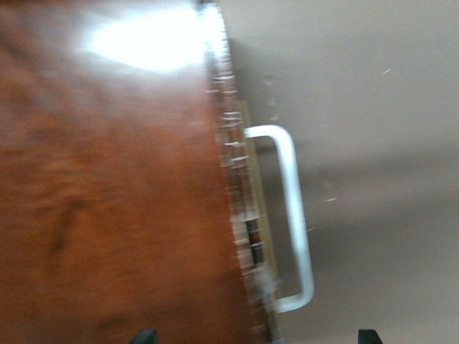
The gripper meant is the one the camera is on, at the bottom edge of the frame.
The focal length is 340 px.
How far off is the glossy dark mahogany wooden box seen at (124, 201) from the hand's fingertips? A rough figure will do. 0.13 metres
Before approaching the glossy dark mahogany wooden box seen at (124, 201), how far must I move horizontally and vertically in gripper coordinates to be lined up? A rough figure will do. 0.09 metres left, 0.07 metres up
